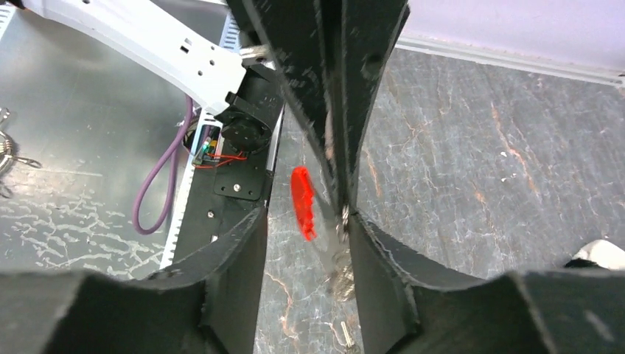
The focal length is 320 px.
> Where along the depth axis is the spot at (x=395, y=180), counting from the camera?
Approx. 50.7cm.
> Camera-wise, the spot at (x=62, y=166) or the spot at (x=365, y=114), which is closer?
The spot at (x=365, y=114).
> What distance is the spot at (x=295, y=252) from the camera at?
Approx. 45.6cm.
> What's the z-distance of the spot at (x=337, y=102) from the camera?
Approx. 12.5cm.
